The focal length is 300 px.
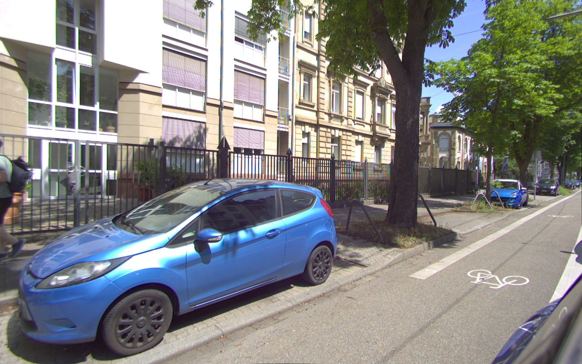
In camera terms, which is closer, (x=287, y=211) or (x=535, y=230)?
(x=287, y=211)

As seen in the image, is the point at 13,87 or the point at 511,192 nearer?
the point at 13,87

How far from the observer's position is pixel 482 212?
12.8 metres

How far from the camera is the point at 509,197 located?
15.3 meters

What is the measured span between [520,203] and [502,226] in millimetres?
7496

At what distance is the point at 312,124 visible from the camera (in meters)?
20.3

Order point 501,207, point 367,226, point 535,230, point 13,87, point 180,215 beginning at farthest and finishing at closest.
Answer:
point 501,207 → point 13,87 → point 535,230 → point 367,226 → point 180,215

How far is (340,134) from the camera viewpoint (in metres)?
22.1

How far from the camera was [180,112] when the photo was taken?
13952mm

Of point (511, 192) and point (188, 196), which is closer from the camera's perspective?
point (188, 196)

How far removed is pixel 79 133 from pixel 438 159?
40554 millimetres

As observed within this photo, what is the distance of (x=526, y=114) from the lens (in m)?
20.2

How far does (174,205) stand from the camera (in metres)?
3.39

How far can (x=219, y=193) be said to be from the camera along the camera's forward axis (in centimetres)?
347

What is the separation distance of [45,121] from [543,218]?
64.8ft

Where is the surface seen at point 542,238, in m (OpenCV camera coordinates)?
(6.43, 1.45, 7.57)

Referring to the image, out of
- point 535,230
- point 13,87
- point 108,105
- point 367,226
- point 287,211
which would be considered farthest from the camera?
point 108,105

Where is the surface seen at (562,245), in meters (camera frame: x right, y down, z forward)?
(6.10, 1.43, 6.66)

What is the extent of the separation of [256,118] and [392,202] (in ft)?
36.5

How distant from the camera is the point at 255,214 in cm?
413

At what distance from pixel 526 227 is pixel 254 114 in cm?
1310

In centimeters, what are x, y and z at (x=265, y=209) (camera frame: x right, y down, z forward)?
(-28, 39, 403)

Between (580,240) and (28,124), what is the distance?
16.9 m
